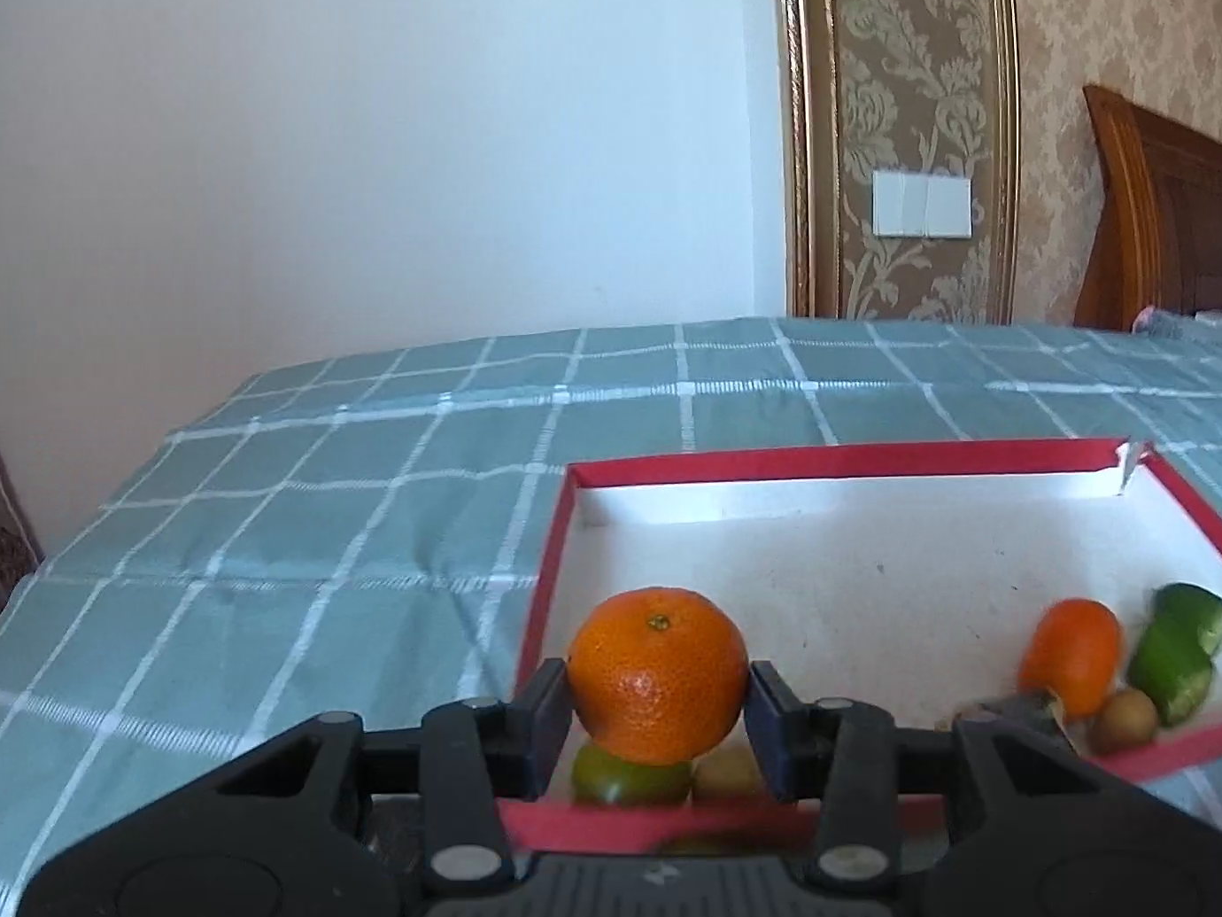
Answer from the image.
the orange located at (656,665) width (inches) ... 1.5
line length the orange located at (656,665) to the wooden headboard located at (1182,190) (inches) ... 51.7
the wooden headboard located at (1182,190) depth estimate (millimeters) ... 801
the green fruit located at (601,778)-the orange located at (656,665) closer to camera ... orange
